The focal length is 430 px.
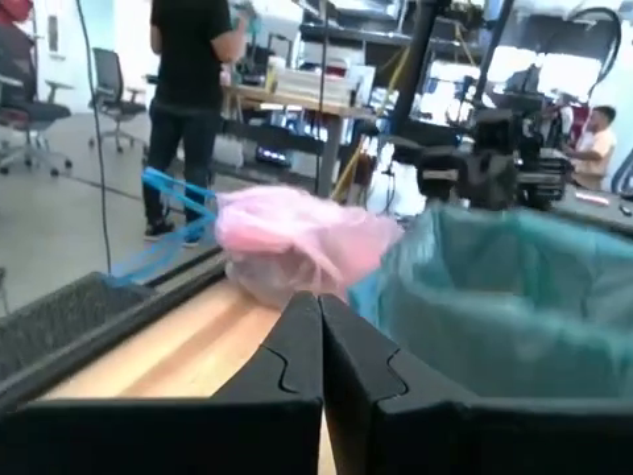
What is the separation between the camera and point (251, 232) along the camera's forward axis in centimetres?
61.2

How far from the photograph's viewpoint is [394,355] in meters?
0.072

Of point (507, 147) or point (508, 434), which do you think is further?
point (507, 147)

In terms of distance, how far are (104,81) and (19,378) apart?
4405mm

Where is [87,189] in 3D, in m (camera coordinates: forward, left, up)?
(3.219, 1.796, 0.379)

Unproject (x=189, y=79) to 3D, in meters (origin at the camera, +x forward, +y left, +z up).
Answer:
(2.082, 0.634, 0.783)

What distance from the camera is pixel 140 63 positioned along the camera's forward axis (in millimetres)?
4199

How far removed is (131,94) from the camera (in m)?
4.125

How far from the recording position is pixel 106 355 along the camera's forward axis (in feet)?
1.475

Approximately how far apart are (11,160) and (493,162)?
13.329ft

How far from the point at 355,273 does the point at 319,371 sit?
58.9 cm

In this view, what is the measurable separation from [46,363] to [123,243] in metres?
2.211

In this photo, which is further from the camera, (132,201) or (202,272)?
(132,201)

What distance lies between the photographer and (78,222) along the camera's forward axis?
264.3 centimetres

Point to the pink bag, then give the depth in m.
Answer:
[294,227], 0.614 m

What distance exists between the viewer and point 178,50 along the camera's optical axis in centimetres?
202.4

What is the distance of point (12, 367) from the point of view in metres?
0.653

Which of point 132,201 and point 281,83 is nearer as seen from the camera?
point 281,83
